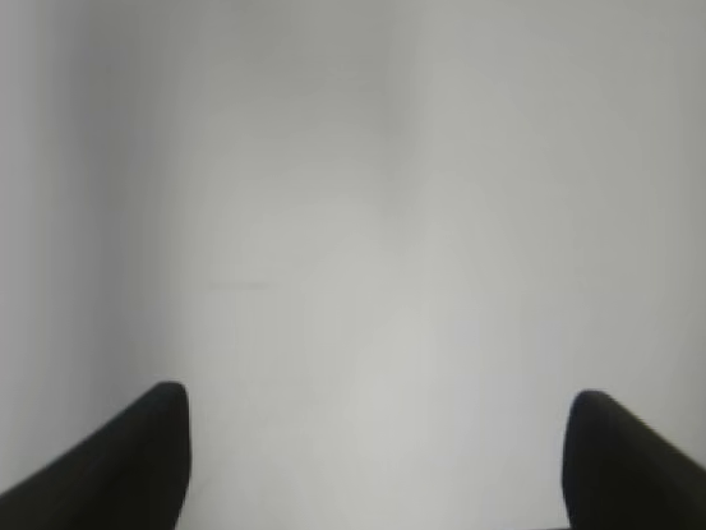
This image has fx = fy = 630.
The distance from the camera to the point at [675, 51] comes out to 31.1 cm.
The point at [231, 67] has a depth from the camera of 30.1 cm.
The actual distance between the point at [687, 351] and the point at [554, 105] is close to 15.0 cm.
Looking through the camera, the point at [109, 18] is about 29.5 cm away.
